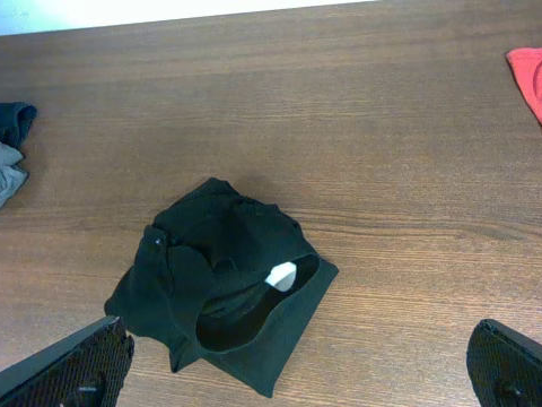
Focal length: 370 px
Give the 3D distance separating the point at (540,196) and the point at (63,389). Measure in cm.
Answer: 47 centimetres
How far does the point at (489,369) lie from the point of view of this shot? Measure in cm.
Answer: 8 centimetres
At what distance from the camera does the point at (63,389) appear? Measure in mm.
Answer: 73 millimetres
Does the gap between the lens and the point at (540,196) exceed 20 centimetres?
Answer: yes
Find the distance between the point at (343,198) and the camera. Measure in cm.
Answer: 45 centimetres
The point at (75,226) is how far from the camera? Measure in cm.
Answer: 52 centimetres
